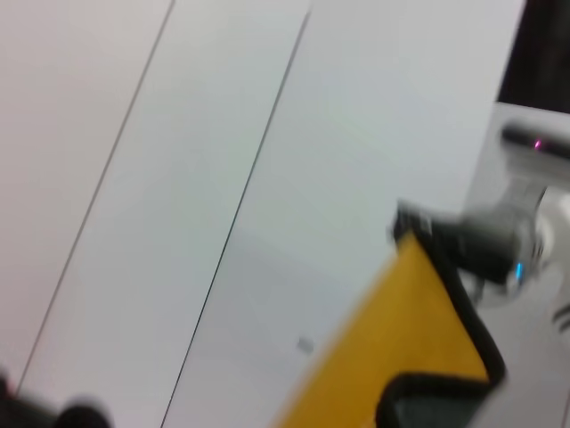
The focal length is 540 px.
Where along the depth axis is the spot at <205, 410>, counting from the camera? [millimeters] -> It's about 898 mm away.
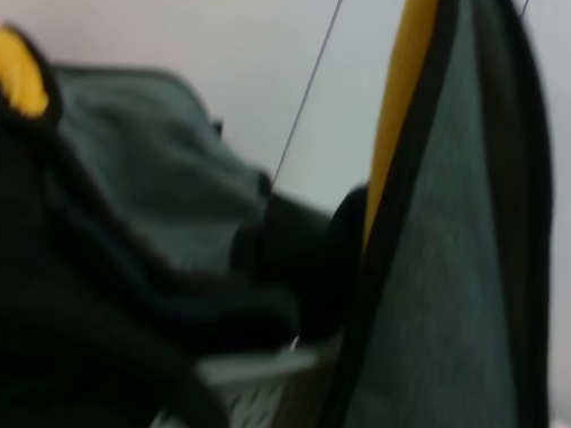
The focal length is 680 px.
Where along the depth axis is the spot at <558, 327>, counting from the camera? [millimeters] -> It's about 841 mm away.
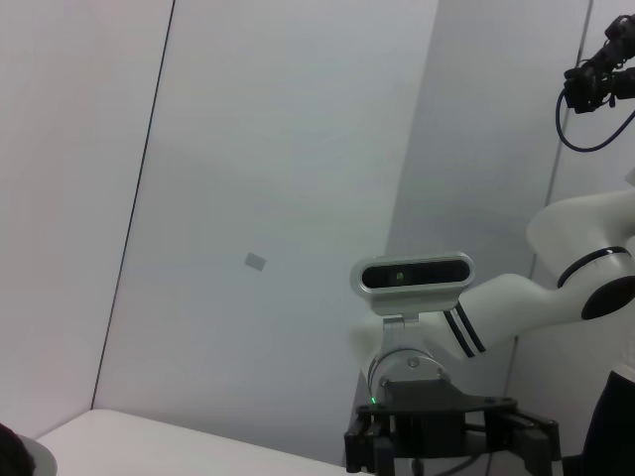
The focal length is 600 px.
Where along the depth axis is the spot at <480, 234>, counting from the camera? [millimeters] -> It's about 1389 mm away.
